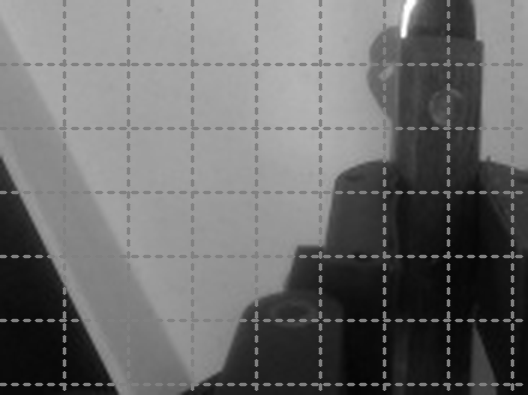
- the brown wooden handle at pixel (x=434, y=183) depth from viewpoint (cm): 8.9
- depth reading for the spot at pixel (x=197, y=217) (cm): 14.6
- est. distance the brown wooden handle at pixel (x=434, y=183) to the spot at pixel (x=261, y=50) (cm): 7.0
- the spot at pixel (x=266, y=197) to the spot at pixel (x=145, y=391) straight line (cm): 4.7
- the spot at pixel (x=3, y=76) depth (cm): 16.3
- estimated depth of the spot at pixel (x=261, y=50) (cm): 14.6
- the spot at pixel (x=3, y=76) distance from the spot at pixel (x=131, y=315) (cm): 6.7
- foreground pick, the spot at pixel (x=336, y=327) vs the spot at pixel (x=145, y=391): spot at pixel (x=336, y=327)
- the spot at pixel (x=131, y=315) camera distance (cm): 14.5
